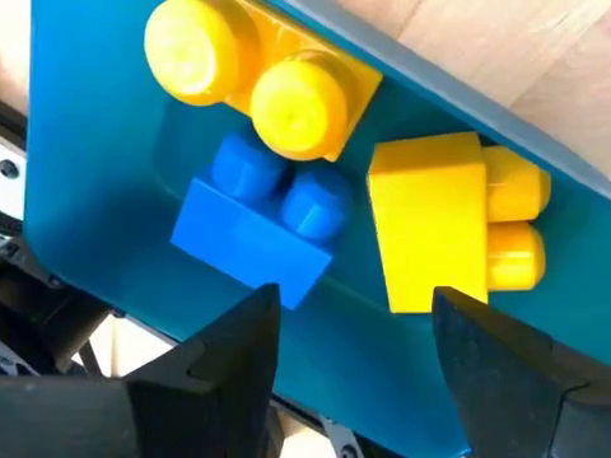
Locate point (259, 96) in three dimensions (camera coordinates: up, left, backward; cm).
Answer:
(3.7, 1.3, -11.5)

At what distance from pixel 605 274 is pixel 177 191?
190 millimetres

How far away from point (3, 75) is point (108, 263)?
10.9 centimetres

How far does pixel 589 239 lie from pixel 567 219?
12 mm

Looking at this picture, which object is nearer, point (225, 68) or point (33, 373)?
point (225, 68)

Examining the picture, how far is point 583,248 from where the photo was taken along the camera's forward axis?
0.162m

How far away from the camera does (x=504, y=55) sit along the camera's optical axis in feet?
0.459

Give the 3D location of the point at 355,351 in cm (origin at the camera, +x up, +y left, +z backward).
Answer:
(-5.8, -2.4, -19.4)

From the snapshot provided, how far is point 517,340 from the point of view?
7.3 cm

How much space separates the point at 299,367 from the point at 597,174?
5.32 inches

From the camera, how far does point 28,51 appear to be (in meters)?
0.186

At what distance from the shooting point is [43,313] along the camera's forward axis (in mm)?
157

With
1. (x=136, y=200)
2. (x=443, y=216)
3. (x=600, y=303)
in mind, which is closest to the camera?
(x=443, y=216)

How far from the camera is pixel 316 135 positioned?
0.380ft

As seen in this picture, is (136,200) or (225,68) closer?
(225,68)

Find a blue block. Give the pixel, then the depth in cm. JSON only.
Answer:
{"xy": [260, 229], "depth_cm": 16.2}

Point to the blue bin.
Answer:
(88, 166)

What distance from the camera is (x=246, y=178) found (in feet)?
0.512

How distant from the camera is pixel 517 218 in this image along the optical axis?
14.4cm
